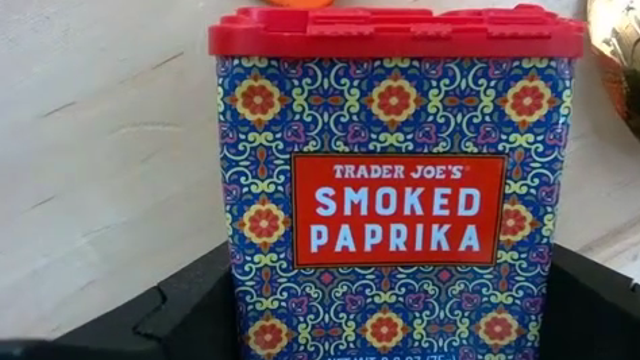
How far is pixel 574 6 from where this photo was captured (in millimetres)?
113

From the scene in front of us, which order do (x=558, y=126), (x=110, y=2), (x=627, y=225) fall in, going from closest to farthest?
(x=558, y=126) → (x=110, y=2) → (x=627, y=225)

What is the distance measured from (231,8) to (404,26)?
59 millimetres

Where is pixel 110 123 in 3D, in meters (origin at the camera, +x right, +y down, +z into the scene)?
(-0.055, -0.015, 0.116)

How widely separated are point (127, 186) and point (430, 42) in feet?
0.30

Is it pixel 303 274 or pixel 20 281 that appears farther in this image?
pixel 20 281

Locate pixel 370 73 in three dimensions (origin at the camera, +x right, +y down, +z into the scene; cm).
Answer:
(0.8, -1.7, 6.8)

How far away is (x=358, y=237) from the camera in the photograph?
78 mm

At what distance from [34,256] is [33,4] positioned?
67 mm

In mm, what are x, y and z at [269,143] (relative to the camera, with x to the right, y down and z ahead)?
(-8, -6, 73)

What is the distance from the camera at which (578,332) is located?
0.07 meters

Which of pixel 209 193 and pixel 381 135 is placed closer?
pixel 381 135

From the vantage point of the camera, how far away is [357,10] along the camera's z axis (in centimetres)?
7.1

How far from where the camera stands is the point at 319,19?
0.224 ft

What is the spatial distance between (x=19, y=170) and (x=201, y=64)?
2.22 inches

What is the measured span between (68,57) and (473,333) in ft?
0.37

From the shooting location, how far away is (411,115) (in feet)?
0.23

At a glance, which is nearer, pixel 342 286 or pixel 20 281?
pixel 342 286

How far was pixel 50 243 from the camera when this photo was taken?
12.4cm

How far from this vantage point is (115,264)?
0.414 feet

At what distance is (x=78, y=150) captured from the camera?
4.62 inches

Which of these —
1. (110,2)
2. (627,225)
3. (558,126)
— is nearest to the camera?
(558,126)
